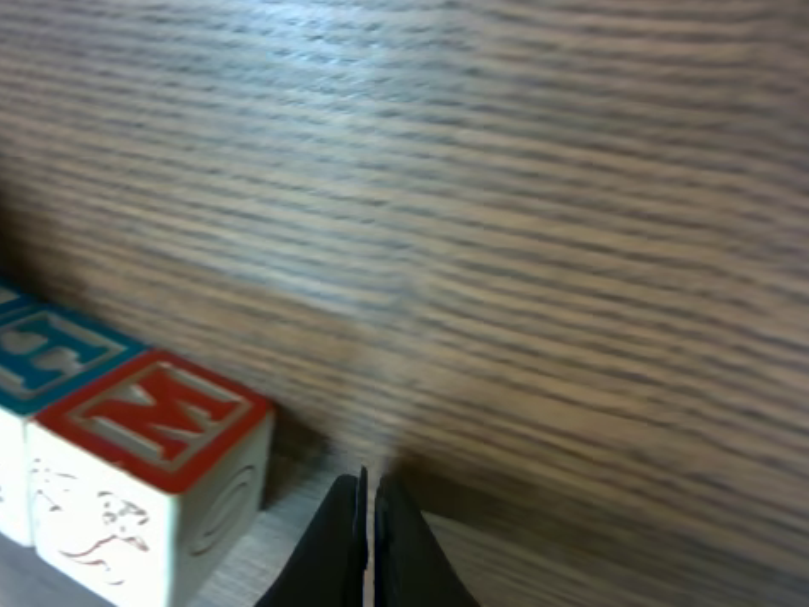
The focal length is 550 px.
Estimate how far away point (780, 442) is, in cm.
7.4
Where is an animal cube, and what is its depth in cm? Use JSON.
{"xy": [149, 445], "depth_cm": 9.0}
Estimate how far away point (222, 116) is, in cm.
9.1
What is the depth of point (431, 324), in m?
0.09
